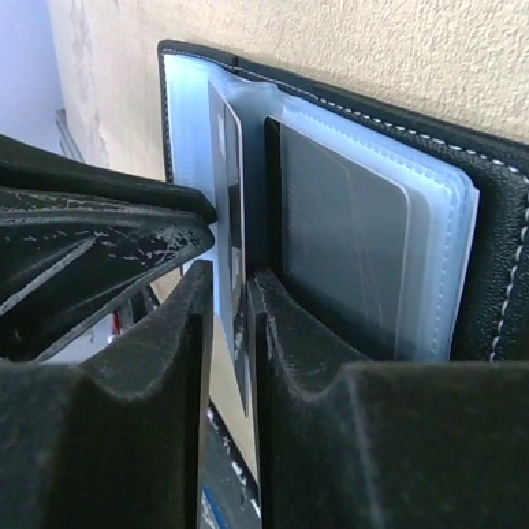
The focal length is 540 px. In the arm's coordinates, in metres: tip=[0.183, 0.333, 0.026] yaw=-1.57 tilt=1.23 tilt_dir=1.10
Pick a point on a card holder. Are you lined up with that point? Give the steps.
Card holder: at (522, 182)
Where the gripper would land if lowered vertically: (281, 259)
Offset right in the picture ≈ 0.073 m
Offset up in the picture ≈ 0.052 m
Picture right, in the arm's axes = (cos(yaw), sin(yaw)) = (cos(-1.57), sin(-1.57)) = (0.001, -1.000)
Picture up, in the arm's axes = (-sin(yaw), cos(yaw)) = (1.000, 0.001)
Move = offset right * picture right + offset up * picture up = 0.073 * (0.001, -1.000) + 0.052 * (1.000, 0.001) = (0.052, -0.073) m
New position = tip + move = (0.183, 0.333) + (0.052, -0.073) = (0.235, 0.260) m
Length of the move = sqrt(0.052^2 + (-0.073)^2) = 0.090 m
Lined up (within 0.02 m)? 0.090 >= 0.02, so no
